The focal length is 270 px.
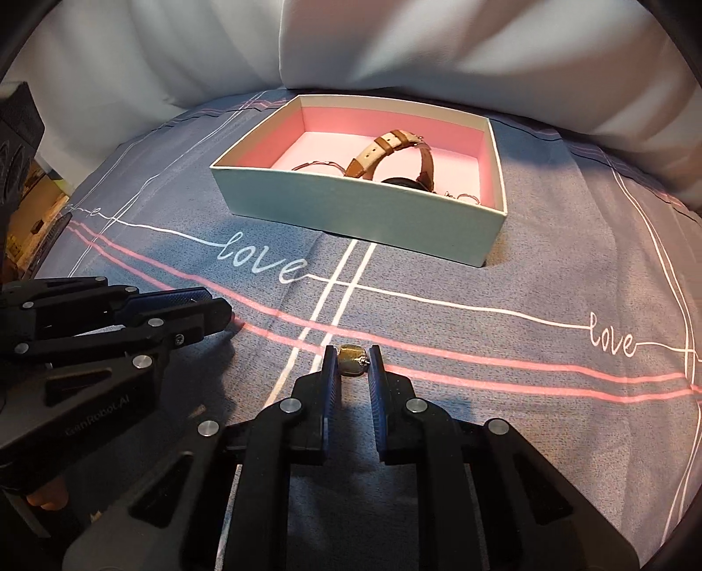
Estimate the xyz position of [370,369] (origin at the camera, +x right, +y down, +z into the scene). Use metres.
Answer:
(0.009, 0.038, 0.114)

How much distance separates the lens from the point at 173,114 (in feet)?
1.567

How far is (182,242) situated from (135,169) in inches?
12.28

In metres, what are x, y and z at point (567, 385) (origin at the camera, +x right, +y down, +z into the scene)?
(0.117, 0.055, 0.102)

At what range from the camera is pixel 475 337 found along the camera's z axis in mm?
130

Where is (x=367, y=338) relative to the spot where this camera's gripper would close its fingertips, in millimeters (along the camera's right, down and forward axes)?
(8, -8, 9)

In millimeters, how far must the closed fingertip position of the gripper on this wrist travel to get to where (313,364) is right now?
20

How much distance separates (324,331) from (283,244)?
0.229 ft

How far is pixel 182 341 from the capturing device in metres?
0.100

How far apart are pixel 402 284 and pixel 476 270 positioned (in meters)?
0.050

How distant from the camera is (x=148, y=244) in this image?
7.50 inches

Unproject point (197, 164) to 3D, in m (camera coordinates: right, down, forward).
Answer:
(-0.191, -0.149, 0.274)

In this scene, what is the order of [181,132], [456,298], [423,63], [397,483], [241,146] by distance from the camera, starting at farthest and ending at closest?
[181,132]
[423,63]
[241,146]
[456,298]
[397,483]

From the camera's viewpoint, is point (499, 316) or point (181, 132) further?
point (181, 132)

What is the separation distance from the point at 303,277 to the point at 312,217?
0.141ft

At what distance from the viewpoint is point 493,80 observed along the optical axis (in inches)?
8.27

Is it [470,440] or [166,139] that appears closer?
[470,440]

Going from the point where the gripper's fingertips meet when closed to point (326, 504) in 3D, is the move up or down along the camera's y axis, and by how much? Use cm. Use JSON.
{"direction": "down", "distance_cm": 5.9}

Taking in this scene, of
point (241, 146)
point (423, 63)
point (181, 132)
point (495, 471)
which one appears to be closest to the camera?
point (495, 471)

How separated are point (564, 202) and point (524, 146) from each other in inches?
4.18

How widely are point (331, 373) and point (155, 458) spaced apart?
114 mm

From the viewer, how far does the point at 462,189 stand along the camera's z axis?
0.206m

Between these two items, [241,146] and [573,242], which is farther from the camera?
[241,146]

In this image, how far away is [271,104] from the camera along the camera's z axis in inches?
14.89

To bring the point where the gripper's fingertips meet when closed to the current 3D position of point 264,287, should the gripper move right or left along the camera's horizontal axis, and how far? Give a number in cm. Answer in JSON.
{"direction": "left", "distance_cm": 5.4}

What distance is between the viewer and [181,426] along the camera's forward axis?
0.349 ft

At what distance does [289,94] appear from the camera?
0.389m
